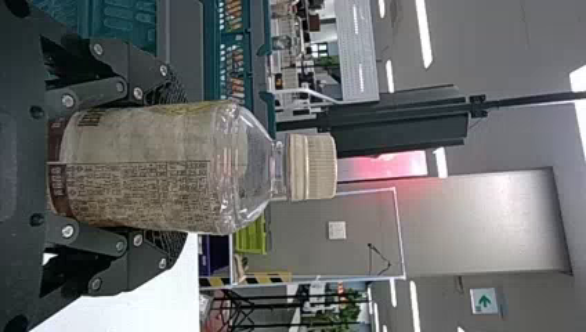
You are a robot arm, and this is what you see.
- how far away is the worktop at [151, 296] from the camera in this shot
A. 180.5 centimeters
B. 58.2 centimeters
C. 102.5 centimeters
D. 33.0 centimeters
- B.
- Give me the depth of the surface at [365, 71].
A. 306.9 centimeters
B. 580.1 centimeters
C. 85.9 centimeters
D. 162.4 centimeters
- D.
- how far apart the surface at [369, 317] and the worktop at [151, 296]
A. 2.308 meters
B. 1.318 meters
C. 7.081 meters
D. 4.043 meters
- D.
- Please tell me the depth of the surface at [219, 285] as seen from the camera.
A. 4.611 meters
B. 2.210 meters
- B.
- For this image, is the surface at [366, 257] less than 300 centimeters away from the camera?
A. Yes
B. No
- A.
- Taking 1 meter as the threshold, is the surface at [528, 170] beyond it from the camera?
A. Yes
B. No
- A.
